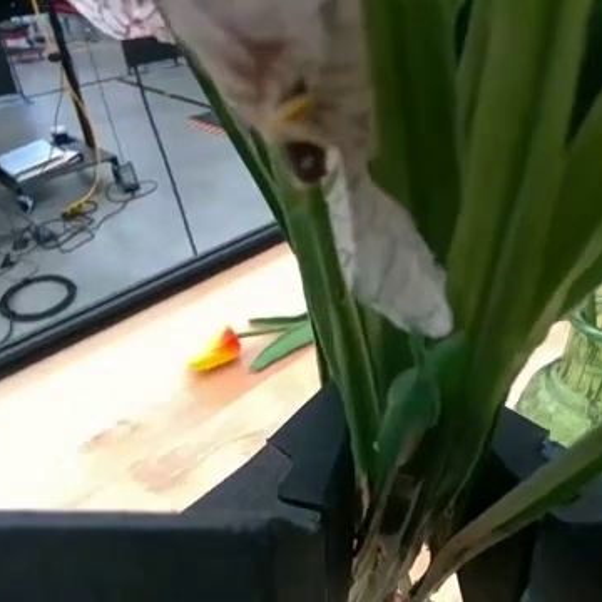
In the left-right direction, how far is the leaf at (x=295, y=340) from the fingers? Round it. Roughly 2 inches to the left.
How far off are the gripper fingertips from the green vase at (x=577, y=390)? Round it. Approximately 9 inches.
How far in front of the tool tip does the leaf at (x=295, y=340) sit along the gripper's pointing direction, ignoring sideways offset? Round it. About 13 inches along the axis.
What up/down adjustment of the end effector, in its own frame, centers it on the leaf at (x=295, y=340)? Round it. In gripper coordinates, the vertical correction needed to align with the leaf at (x=295, y=340) is 5 inches down.
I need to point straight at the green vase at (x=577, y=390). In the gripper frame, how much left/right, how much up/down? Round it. Shift 5 inches to the right and 3 inches down.
